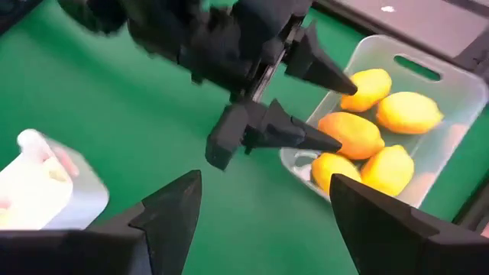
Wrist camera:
To push the yellow lemon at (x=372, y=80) off the nearer of the photo's left and right edges, which side of it do I poke, left or right?
Answer: left
Between the yellow lemon and the image centre, which has the larger pixel x-coordinate, the object or the centre?
Answer: the object
